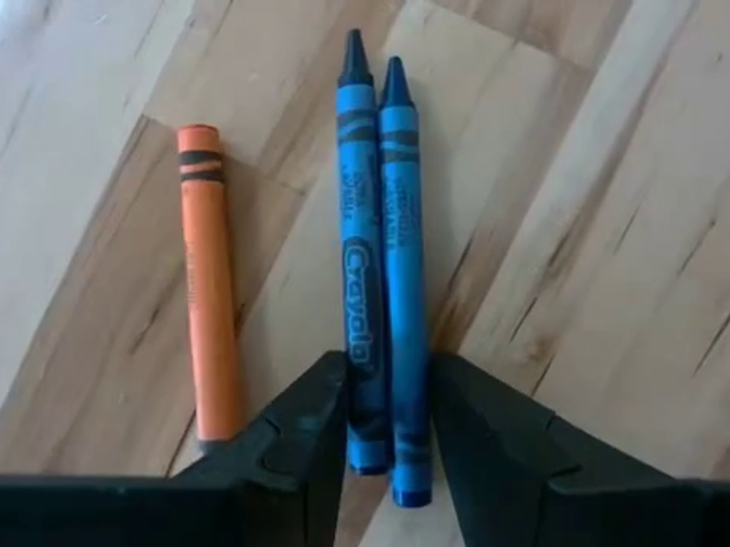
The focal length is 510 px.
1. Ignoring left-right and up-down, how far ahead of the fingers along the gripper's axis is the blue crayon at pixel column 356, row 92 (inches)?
approximately 0.6 inches
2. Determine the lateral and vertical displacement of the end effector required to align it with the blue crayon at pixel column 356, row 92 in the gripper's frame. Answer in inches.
left 0.4 inches; up 2.3 inches
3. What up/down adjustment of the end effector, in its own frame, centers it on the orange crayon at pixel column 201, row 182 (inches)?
up 1.6 inches
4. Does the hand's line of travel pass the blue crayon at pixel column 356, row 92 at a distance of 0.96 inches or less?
no
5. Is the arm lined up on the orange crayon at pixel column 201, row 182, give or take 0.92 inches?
no
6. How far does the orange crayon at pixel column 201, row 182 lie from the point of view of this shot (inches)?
approximately 4.3 inches
